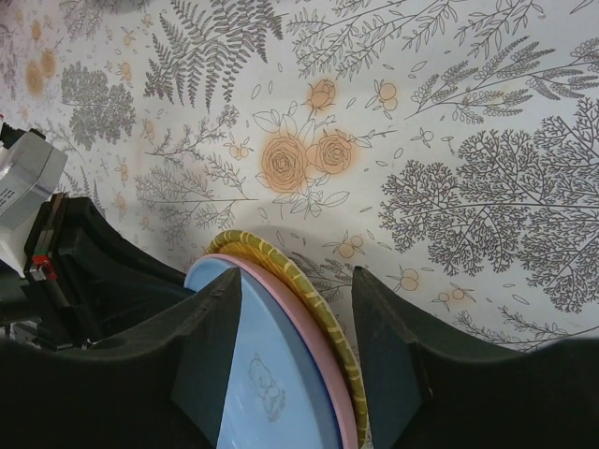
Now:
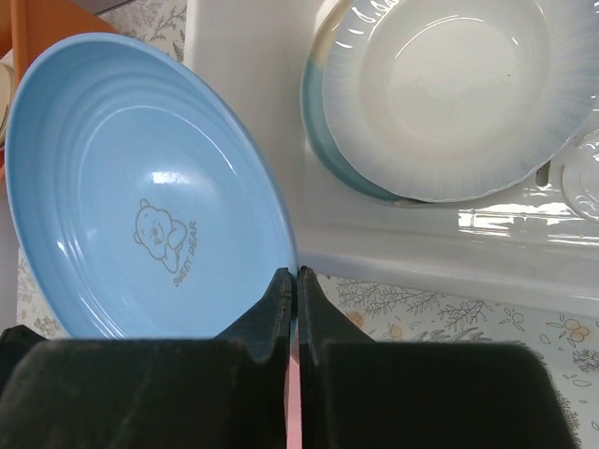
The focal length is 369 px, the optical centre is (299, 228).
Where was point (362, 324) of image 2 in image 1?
[335, 95]
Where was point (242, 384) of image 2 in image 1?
on the gripper
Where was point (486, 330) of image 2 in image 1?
[544, 36]
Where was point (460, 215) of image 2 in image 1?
out of view
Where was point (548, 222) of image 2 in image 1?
out of view
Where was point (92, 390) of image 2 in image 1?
on the gripper
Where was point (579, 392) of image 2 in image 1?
out of view
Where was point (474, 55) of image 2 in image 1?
out of view
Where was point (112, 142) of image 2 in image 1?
out of view
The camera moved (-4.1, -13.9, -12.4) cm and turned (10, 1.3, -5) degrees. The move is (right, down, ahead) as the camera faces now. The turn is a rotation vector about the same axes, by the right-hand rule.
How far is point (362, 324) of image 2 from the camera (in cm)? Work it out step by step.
Same point in image 1: (335, 95)
Lens distortion: small
Without the rotation = (335, 95) rotated by (-10, -1.3, 5) degrees = (333, 167)
Parallax in y = 167 - 324 = -157 px
Pixels from centre = 167 - 228 = -61 px
Depth = (focal length × move down - pixels from centre × move ahead) / parallax = (369 × (-13.9) - (-61) × (-12.4)) / (-157) = (-5129.1 - 756.4) / (-157) = -5885.5 / (-157) = 37.5 cm
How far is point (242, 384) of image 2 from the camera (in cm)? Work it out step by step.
Same point in image 1: it moves with the camera, so can't triangulate
Depth ≈ 4.0 cm
